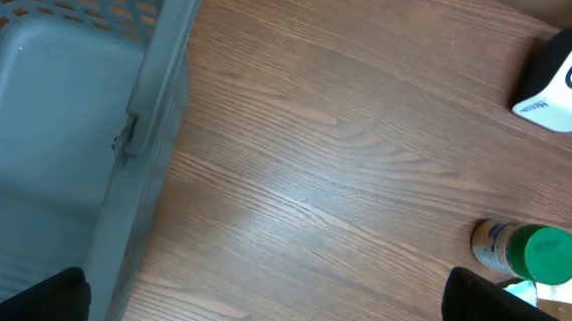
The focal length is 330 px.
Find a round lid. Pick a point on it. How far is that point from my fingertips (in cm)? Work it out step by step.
Where the fingertips would meet: at (247, 287), depth ~ 9.5 cm
Round lid: at (548, 245), depth ~ 36.6 cm
Forward = object depth - fingertip depth = 36.6 - 9.5 = 27.1 cm
Right of the fingertips ~ 33.7 cm
Down from the fingertips ~ 5.0 cm
Total distance = sqrt(forward**2 + right**2 + down**2) = sqrt(27.1**2 + 33.7**2 + 5.0**2) = 43.5 cm
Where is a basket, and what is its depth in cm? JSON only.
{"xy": [58, 69], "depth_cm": 40.7}
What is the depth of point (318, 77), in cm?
44.6
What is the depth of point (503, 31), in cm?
46.5
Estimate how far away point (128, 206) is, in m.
0.16
